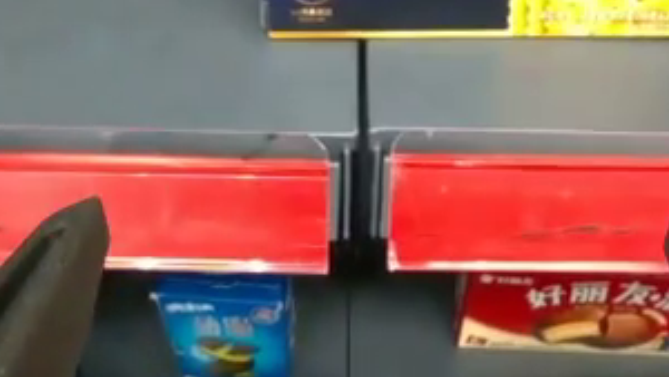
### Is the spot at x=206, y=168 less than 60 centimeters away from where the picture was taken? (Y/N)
Y

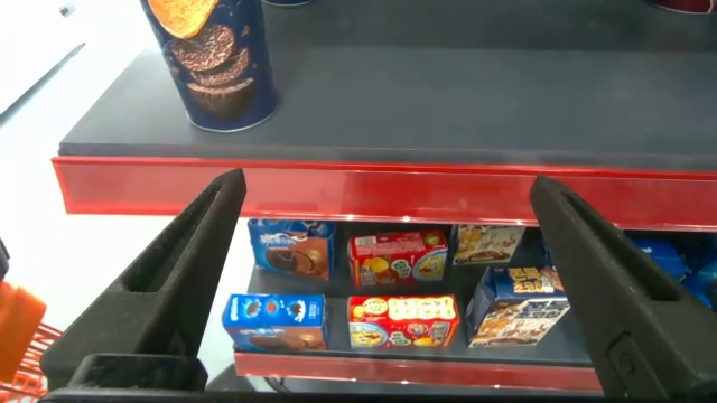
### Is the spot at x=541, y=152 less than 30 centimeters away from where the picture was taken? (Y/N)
Y

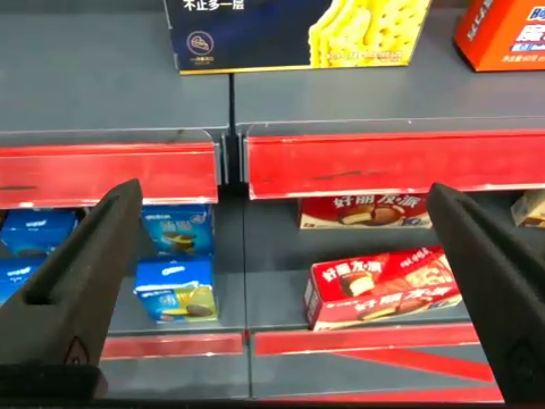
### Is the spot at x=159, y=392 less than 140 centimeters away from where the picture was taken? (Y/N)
Y

